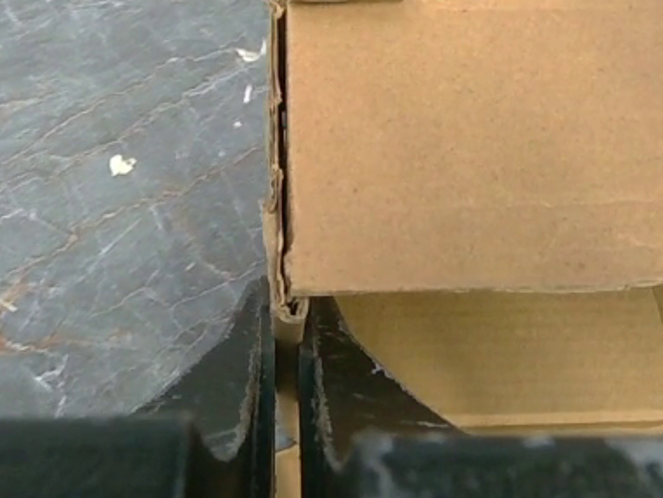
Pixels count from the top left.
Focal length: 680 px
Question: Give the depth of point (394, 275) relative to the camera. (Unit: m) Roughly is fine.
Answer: 0.10

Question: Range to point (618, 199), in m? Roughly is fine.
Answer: 0.10

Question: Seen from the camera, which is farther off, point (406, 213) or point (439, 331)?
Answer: point (439, 331)

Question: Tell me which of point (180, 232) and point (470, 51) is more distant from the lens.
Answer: point (180, 232)

